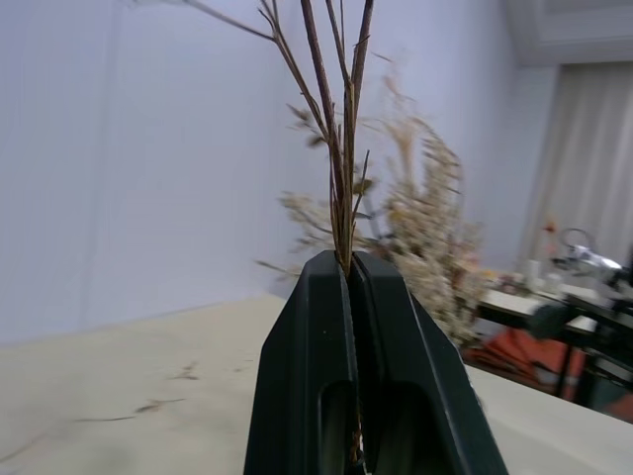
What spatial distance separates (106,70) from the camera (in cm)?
51.1

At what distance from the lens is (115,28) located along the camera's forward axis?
508mm

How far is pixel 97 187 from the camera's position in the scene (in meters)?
0.536

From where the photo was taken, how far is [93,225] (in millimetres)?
544

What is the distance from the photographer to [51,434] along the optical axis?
1.102ft

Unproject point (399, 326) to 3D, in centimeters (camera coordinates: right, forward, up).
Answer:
(1.4, 6.7, -1.5)

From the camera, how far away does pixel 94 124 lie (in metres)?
0.514

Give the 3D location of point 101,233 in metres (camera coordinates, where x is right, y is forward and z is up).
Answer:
(-0.308, 0.555, 0.009)

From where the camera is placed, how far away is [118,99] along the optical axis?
1.743 feet

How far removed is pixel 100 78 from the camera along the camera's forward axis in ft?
1.666

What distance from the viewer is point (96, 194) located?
0.537 metres
